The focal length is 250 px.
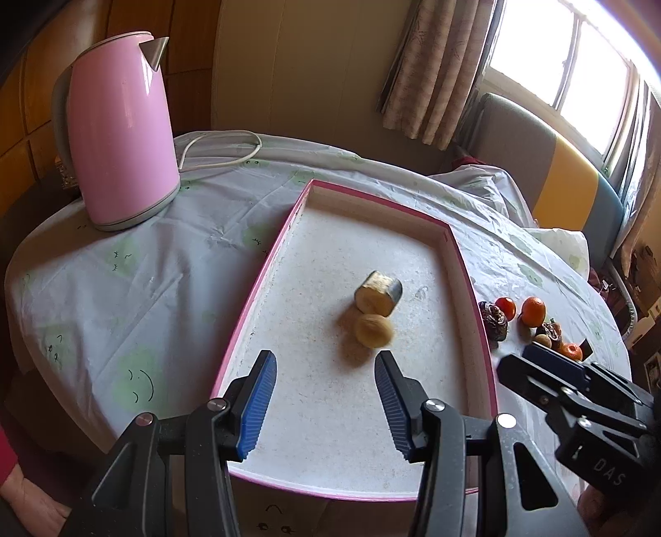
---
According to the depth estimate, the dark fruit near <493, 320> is 21.0 cm from the camera.
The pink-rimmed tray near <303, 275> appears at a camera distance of 22.0 cm.
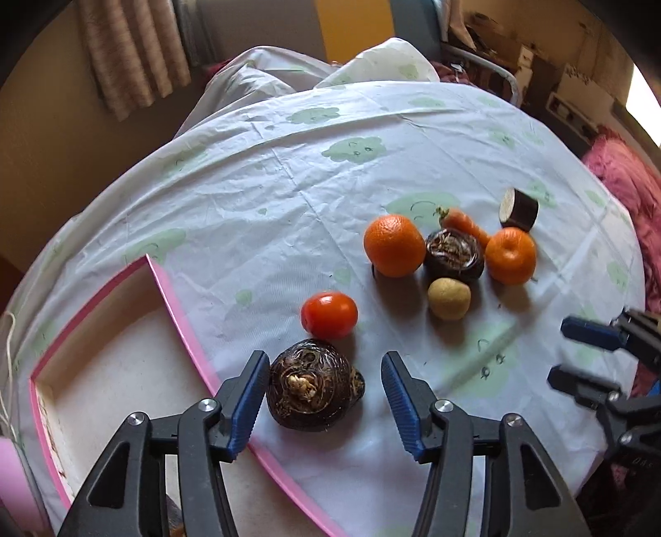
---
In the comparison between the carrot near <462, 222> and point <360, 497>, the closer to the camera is point <360, 497>.
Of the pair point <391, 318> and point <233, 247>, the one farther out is point <233, 247>.
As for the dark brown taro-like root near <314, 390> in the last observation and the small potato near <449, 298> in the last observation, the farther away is the small potato.
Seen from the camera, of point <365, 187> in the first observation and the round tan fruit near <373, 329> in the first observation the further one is point <365, 187> in the first observation.
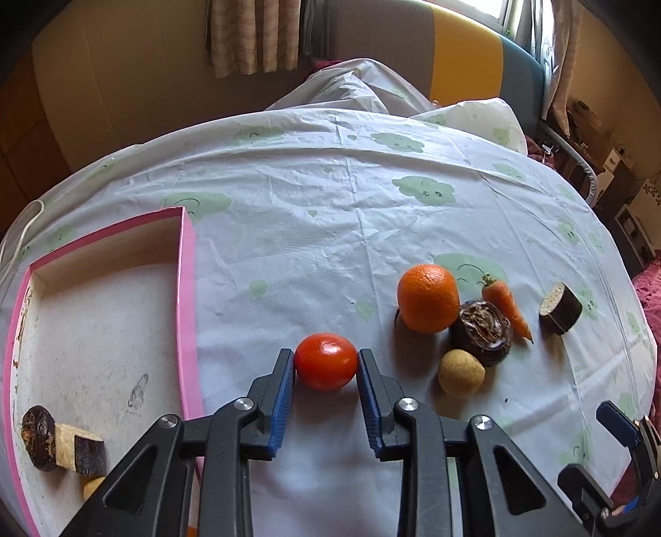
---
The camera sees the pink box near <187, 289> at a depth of 12.7 cm.
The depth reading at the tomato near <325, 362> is 10.6 cm.
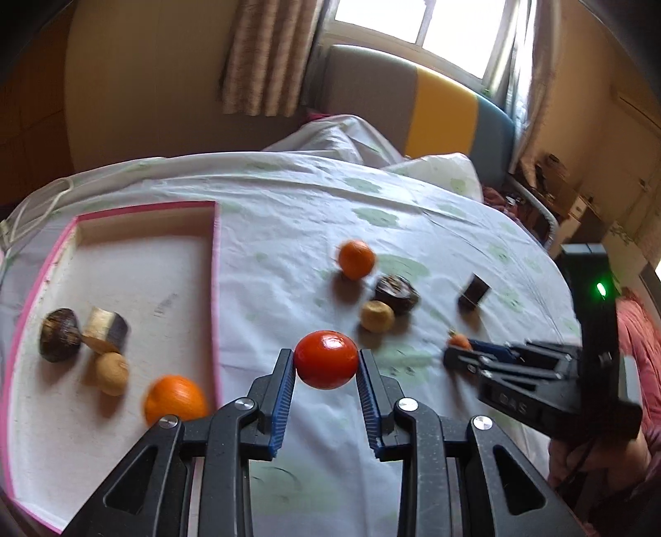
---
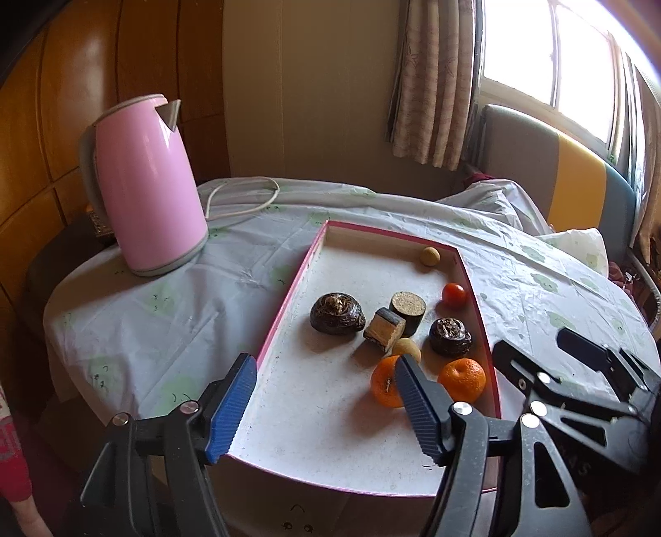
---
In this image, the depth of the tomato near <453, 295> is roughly 25.3 cm.
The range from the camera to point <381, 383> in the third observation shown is 9.0 cm.
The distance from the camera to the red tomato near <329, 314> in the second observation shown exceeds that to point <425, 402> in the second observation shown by 5.0 cm.
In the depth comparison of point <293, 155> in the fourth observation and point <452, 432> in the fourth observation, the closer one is point <452, 432> in the fourth observation.
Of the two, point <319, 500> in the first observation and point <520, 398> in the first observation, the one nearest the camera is point <319, 500> in the first observation.
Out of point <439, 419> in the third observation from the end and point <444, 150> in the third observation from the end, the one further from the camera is point <444, 150> in the third observation from the end.
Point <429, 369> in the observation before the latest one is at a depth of 19.0 cm.
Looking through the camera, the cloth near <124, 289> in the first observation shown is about 17.8 cm away.
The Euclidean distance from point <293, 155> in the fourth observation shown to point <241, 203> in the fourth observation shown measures 16.9 cm.
